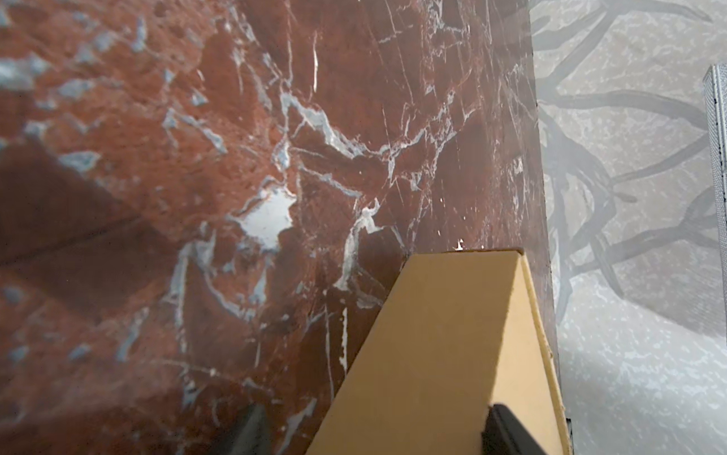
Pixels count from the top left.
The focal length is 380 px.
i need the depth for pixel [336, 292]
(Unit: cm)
13.2 cm

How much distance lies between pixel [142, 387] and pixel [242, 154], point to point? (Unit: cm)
5.5 cm

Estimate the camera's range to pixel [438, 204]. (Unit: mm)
213 mm

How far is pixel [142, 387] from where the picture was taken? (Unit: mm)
78 mm

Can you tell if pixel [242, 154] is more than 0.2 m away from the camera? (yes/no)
no

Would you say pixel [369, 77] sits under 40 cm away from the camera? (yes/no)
yes

